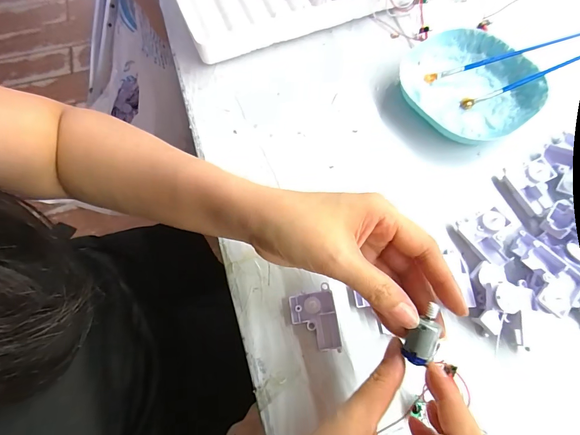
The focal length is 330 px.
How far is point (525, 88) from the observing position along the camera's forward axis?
341 millimetres

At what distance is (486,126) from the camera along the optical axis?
334 mm

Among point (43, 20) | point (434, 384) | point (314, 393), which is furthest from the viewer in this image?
point (43, 20)

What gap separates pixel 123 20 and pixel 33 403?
0.736 m

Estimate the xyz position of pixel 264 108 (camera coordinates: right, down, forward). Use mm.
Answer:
(-27, -115, 345)

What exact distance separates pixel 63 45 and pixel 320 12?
1.553 metres

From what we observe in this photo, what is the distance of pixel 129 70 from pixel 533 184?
0.868 metres

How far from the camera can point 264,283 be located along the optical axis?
280mm

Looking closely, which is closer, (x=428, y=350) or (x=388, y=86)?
(x=428, y=350)

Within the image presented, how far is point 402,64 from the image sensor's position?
1.146 feet

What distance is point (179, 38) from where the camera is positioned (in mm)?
388

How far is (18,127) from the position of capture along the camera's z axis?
0.771ft

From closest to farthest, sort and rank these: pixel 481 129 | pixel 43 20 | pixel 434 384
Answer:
pixel 434 384, pixel 481 129, pixel 43 20

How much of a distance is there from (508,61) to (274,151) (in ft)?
0.883

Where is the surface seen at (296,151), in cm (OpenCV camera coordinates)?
(0.7, -6.9, 34.0)

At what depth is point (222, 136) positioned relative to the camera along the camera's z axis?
0.336m

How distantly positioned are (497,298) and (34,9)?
207.8 centimetres

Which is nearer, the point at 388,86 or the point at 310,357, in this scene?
the point at 310,357

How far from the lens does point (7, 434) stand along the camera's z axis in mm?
162

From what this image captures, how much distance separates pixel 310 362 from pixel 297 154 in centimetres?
19.8

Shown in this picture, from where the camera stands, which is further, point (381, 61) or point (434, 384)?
point (381, 61)

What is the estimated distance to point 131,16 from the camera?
2.198ft

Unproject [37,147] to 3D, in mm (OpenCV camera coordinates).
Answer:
(-191, -53, 248)
